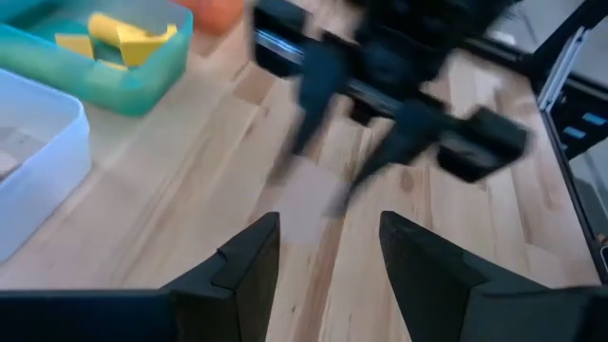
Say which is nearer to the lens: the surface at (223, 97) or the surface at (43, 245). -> The surface at (223, 97) and the surface at (43, 245) differ in depth, and the closer of them is the surface at (43, 245).
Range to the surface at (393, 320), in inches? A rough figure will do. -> Relative to the camera, the surface at (393, 320) sits at a depth of 10in.
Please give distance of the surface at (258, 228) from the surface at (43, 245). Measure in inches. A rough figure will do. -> Measured in 3D, the distance from the surface at (258, 228) to the surface at (43, 245) is 9in.
